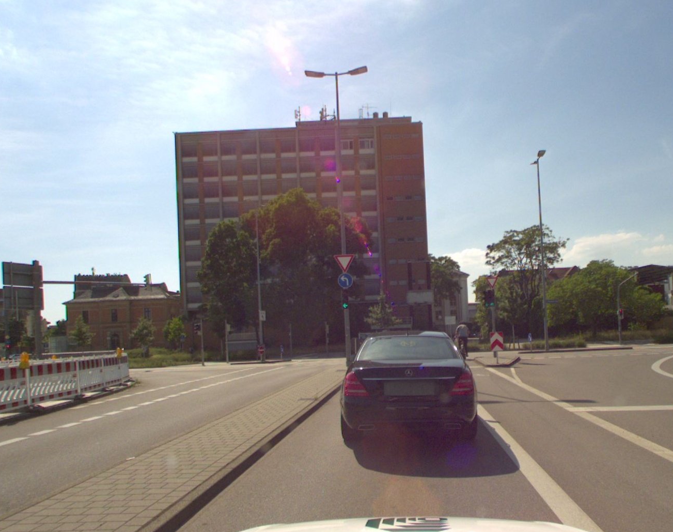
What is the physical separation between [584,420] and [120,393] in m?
14.4

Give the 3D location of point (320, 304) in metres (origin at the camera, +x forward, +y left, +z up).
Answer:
(59.03, 1.59, -4.56)

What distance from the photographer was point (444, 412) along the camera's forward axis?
575 cm

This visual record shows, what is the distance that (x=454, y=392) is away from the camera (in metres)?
5.78

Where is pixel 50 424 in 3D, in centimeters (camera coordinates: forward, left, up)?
(1042, 559, -314)

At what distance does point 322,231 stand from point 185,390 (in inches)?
1816

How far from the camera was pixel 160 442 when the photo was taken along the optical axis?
6688 mm

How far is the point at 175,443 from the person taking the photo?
6.54m

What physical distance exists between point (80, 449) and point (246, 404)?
327 centimetres

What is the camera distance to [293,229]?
6068 cm

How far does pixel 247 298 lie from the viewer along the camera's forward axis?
57.6 meters

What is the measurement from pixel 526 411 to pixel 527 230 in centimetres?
6858

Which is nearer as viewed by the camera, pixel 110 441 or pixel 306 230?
pixel 110 441

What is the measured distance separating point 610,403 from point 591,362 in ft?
35.9

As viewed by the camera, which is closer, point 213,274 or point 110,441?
point 110,441

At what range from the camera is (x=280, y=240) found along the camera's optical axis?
59.5m

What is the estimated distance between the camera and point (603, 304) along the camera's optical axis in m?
47.7

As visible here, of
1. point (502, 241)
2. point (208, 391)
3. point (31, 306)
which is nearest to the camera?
point (208, 391)

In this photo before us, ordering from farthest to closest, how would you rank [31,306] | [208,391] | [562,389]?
[31,306]
[208,391]
[562,389]

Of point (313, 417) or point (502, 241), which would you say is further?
point (502, 241)

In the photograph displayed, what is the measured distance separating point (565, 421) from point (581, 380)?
6.62 meters

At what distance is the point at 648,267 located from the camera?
240 feet

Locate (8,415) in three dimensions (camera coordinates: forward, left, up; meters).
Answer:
(11.81, 7.17, -3.31)
